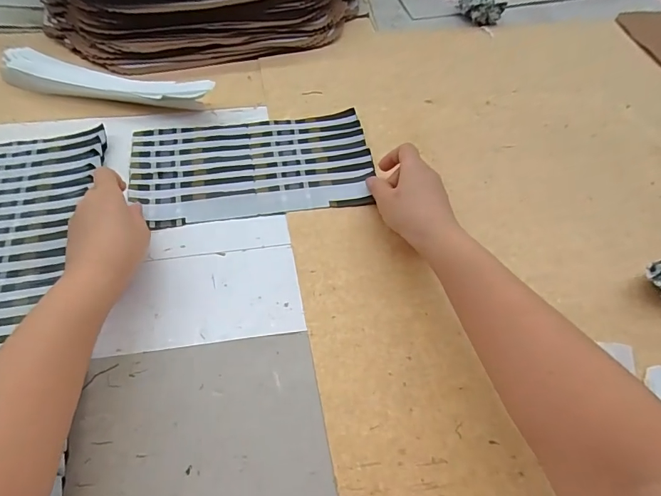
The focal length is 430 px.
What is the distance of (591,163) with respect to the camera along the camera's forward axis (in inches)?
20.65

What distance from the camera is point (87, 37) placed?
0.519 m

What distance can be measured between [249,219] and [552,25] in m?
0.533

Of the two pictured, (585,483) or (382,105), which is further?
(382,105)

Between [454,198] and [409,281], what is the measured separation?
12.2 centimetres

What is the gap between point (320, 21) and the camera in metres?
0.584

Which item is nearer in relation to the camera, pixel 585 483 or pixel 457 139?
pixel 585 483

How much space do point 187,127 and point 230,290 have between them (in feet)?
0.707

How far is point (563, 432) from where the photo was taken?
0.269 meters

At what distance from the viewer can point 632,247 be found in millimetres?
462

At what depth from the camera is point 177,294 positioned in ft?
1.265

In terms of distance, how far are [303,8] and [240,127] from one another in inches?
7.97

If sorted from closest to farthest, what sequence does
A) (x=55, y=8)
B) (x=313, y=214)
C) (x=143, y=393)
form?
(x=143, y=393), (x=313, y=214), (x=55, y=8)

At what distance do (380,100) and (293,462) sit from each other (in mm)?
420

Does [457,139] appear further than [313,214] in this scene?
Yes

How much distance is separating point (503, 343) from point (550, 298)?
150 mm

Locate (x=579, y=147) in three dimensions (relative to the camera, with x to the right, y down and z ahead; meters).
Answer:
(0.290, -0.118, 0.539)

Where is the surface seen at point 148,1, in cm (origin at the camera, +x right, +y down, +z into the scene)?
(-22.2, -30.0, 50.3)

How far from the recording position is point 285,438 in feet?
1.096

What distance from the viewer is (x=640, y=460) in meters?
0.239

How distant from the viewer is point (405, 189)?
39.9cm

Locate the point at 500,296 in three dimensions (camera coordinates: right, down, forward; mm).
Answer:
(119, 34, 319)

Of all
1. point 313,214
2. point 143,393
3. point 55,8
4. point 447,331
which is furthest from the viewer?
point 55,8
